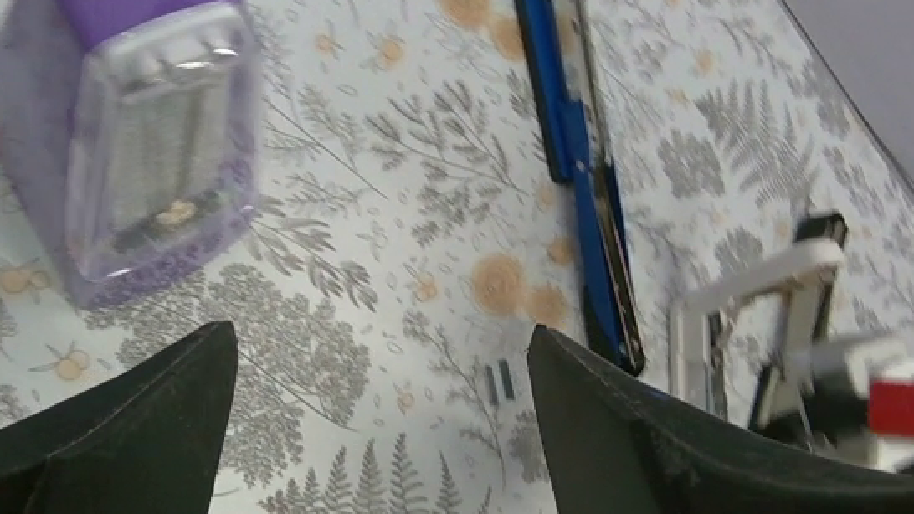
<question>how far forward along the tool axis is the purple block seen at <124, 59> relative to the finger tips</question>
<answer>The forward offset of the purple block seen at <124, 59> from the gripper's fingertips along the approach axis is 4.1 centimetres.</answer>
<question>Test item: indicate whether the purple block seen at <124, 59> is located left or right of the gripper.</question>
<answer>For alignment with the purple block seen at <124, 59>, the direction of travel is left.</answer>
